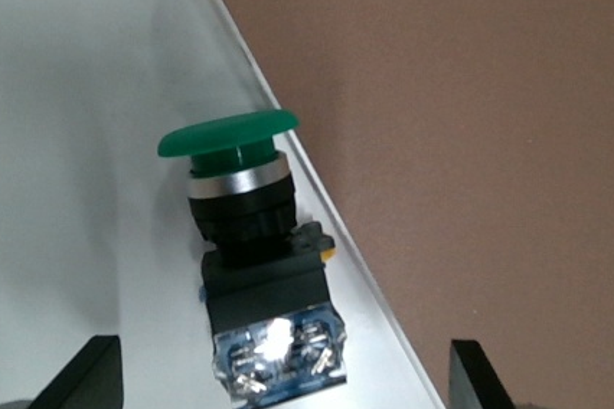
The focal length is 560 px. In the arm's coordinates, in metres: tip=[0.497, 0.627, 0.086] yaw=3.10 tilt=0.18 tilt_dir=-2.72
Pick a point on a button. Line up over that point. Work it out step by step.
Button: pixel (247, 235)
Going straight down, the gripper lands at: (291, 353)
Error right in the image ≈ -0.013 m
Error up in the image ≈ 0.037 m
Image right, in the arm's axes = (cos(yaw), sin(yaw)) = (cos(3.10), sin(3.10)) = (-0.999, 0.042)
Image up, in the arm's axes = (-sin(yaw), cos(yaw)) = (-0.042, -0.999)
Move = error right × image right + error up × image up = -0.013 × (-0.999, 0.042) + 0.037 × (-0.042, -0.999) = (0.011, -0.038) m
Target = tip + move = (0.497, 0.627) + (0.011, -0.038) = (0.508, 0.589) m
Distance to move = √(0.011² + (-0.038)²) = 0.040 m
Already lined up (within 0.02 m)? 0.040 ≥ 0.02, so no
